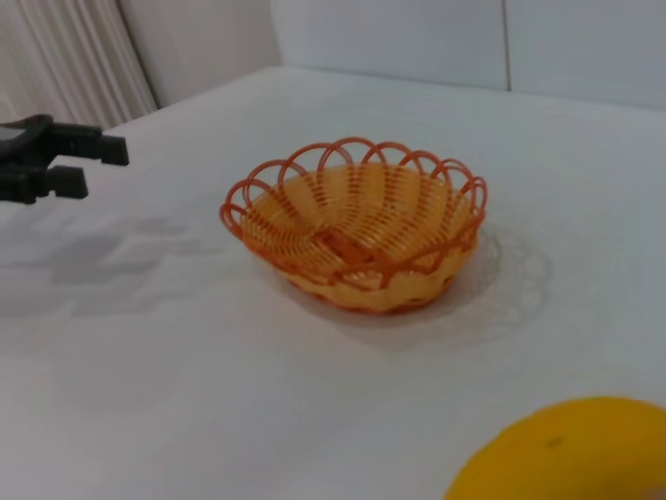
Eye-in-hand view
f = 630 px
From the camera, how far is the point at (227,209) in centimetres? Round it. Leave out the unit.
39

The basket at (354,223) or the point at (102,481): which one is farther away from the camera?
basket at (354,223)

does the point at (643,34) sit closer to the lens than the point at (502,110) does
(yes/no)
yes

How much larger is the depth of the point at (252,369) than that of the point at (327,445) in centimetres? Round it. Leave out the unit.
5

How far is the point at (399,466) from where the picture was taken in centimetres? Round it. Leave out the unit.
24

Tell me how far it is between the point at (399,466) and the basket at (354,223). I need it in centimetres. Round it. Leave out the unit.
19

